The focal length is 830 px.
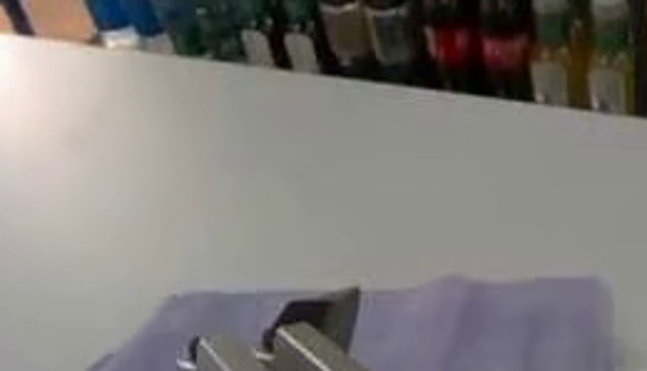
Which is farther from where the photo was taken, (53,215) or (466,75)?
(466,75)

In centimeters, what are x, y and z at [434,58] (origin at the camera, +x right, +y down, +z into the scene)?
(13.8, -15.7, 101.9)

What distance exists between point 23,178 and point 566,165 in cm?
24.0

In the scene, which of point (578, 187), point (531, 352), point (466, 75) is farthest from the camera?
point (466, 75)

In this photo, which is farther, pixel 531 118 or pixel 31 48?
pixel 31 48

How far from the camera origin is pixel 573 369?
237 mm

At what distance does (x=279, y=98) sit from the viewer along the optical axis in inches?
15.82

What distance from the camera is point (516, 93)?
971mm

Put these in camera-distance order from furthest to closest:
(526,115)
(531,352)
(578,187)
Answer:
(526,115)
(578,187)
(531,352)

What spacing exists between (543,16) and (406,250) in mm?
662

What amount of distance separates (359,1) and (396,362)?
839mm

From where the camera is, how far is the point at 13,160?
0.41 metres

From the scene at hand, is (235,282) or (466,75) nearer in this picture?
(235,282)

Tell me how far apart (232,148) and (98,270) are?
3.01 inches

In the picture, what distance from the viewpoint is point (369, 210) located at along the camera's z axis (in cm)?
31.9

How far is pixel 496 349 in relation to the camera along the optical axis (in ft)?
0.82

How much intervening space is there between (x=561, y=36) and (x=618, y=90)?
0.300 ft

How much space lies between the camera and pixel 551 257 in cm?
27.3

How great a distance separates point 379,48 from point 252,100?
26.17 inches

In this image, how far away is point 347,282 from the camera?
292 mm

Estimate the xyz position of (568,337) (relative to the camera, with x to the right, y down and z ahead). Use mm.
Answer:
(74, 47, 246)

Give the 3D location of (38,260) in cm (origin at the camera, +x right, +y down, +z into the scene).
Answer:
(-10.5, 2.8, 34.8)

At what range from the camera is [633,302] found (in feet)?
0.81
